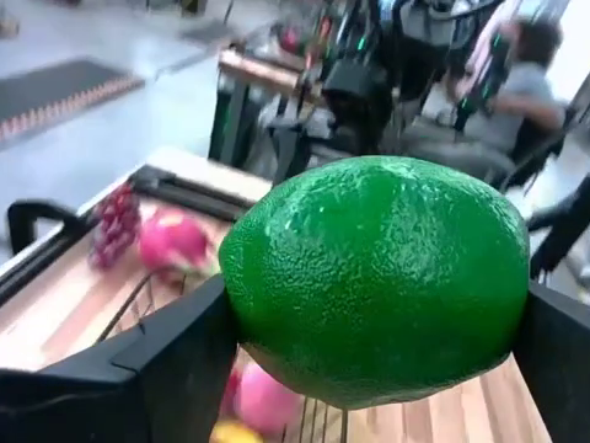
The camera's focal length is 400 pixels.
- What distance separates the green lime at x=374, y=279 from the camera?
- approx. 7.9 cm
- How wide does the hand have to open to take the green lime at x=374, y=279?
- approx. 6.9 cm
